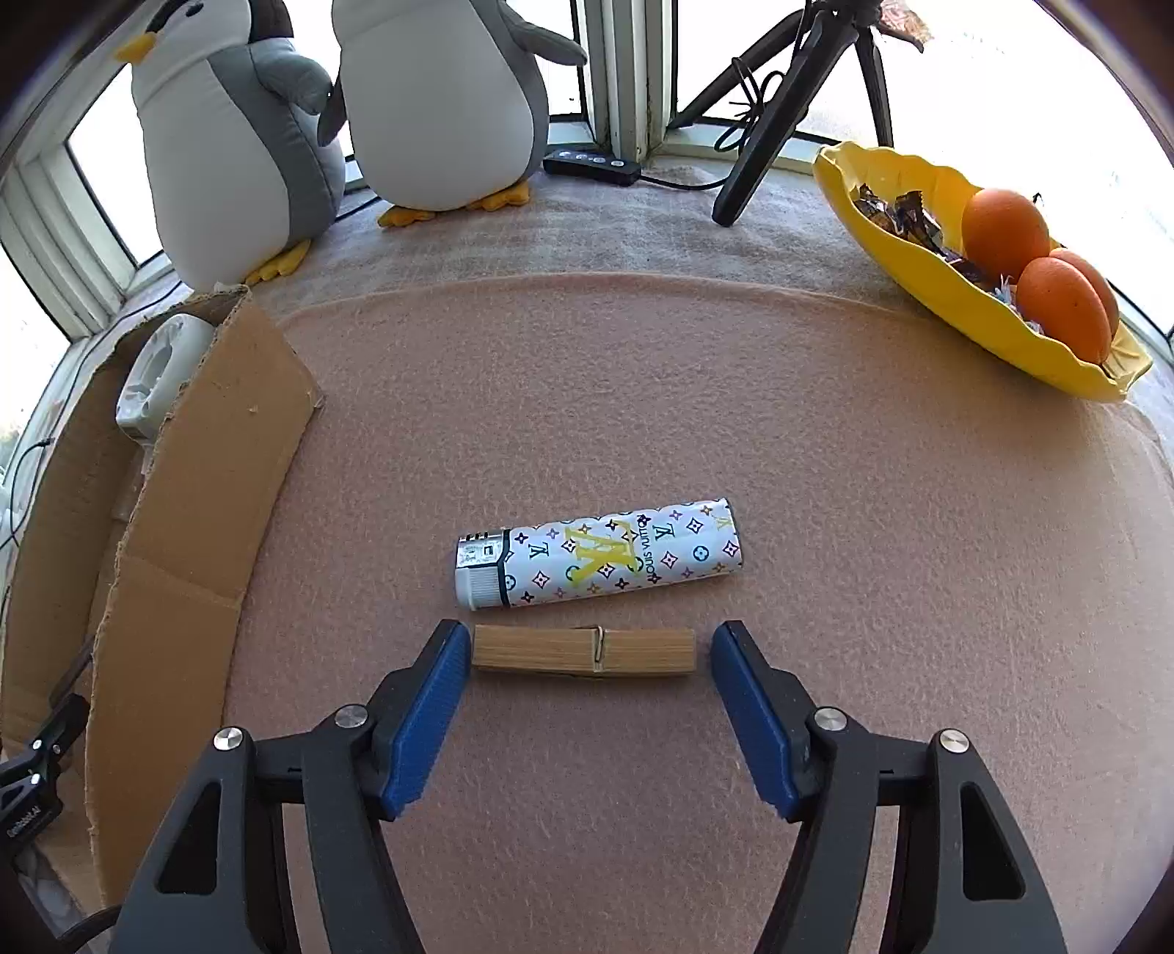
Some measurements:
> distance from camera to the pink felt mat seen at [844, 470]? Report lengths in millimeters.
139 millimeters.
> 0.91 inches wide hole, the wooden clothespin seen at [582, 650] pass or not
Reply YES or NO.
YES.
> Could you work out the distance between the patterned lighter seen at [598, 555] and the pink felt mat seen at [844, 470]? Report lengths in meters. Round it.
0.09 meters.
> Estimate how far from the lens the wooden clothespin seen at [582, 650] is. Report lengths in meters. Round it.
0.11 meters.
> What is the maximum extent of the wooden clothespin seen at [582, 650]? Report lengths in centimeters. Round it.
6 centimeters.
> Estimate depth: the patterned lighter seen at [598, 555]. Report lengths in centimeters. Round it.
12 centimeters.
